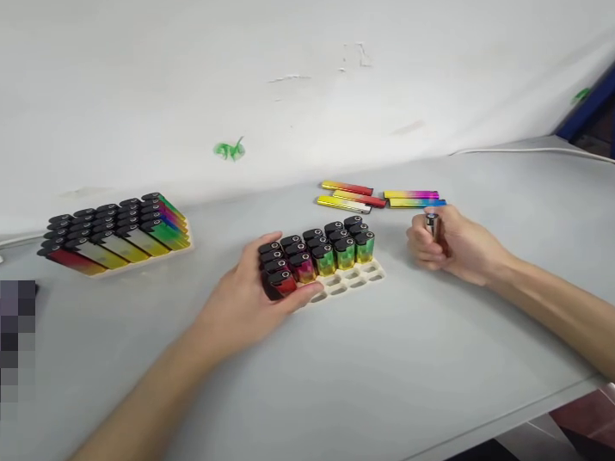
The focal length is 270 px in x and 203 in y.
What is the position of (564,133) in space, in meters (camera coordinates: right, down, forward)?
(0.528, -0.262, 0.487)

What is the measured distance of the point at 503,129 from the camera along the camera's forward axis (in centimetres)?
44.4

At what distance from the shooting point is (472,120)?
40.8cm

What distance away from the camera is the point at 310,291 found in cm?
27.9

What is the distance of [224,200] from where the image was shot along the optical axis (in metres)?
0.424

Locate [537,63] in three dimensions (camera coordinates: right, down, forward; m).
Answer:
(0.333, -0.319, 0.328)

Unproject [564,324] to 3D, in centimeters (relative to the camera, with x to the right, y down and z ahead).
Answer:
(22.4, 10.8, 23.8)

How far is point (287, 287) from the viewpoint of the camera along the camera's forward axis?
0.870ft

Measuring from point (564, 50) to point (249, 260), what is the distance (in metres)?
0.561

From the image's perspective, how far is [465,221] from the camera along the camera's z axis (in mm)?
255

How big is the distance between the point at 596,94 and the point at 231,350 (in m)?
0.730

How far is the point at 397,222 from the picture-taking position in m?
0.387

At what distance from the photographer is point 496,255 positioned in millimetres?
243

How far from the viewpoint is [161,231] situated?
31.8cm
